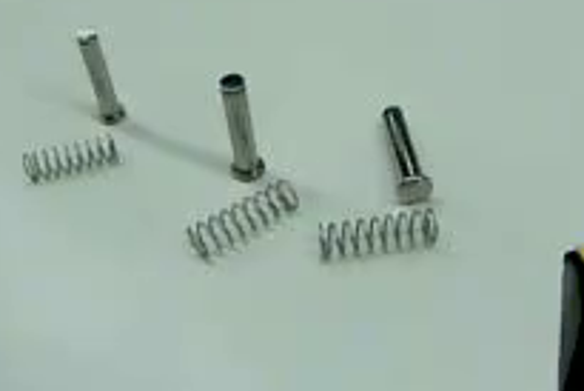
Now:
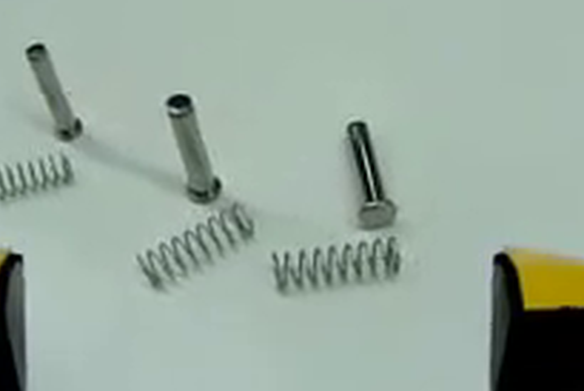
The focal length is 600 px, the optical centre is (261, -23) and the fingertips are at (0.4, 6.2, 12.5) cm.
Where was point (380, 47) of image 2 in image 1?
[409, 41]
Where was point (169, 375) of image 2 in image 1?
[217, 341]
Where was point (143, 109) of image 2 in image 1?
[186, 96]
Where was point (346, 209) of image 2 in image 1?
[384, 186]
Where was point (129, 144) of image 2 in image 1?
[172, 127]
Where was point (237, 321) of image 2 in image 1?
[281, 291]
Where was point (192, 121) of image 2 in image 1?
[242, 99]
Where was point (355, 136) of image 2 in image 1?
[390, 120]
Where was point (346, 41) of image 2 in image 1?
[377, 35]
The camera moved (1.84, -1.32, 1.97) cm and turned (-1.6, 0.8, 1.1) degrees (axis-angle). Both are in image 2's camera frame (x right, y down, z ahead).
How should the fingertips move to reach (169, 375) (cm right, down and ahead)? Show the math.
Same point in image 1: (217, 341)
Lens distortion: too large to triangulate
Depth by eye: about 19.1 cm
Right of the camera: about -3.5 cm
Down from the camera: about 15.2 cm
From the fingertips = (right, down, depth) - fingertips = (-3.5, 15.2, 19.1) - (0.4, 6.2, 12.5) = (-3.9, 9.0, 6.6) cm
Between the fingers? no
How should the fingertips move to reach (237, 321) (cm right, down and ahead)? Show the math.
Same point in image 1: (281, 291)
Lens distortion: too large to triangulate
Depth by eye: about 21.1 cm
Right of the camera: about -1.0 cm
Down from the camera: about 13.7 cm
From the fingertips = (right, down, depth) - fingertips = (-1.0, 13.7, 21.1) - (0.4, 6.2, 12.5) = (-1.4, 7.5, 8.6) cm
Between the fingers? no
